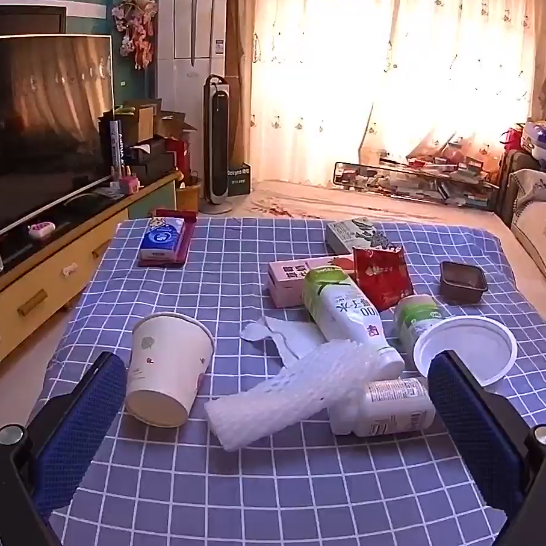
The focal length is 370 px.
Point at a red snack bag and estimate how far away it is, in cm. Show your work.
Location: (383, 280)
Edge pixels: (375, 249), (390, 307)
Size in pixels = √((390 − 375)² + (307 − 249)²) = 60 px
True size ≈ 7.8 cm
Distance = focal length × true size ÷ size in pixels = 370 × 7.8 ÷ 60 = 48.1 cm
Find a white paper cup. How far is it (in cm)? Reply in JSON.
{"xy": [173, 348], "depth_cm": 30.8}
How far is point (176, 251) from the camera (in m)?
0.532
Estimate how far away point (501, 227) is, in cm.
216.6
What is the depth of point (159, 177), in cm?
216.3
